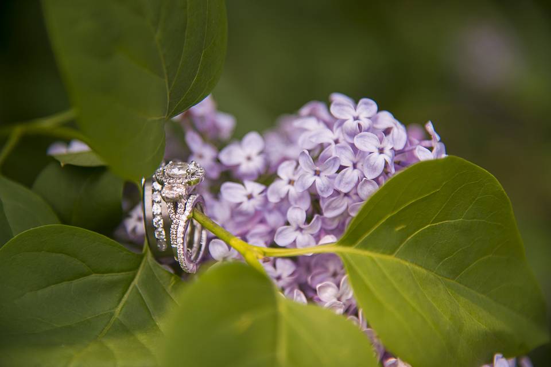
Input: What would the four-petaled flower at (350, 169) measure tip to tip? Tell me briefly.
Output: close to 1.1 cm
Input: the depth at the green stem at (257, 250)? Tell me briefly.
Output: Depth: 17.2 cm.
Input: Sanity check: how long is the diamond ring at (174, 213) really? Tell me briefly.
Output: Best guess, 2.6 cm.
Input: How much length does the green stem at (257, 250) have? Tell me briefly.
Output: I'd put the green stem at (257, 250) at 3.1 cm.
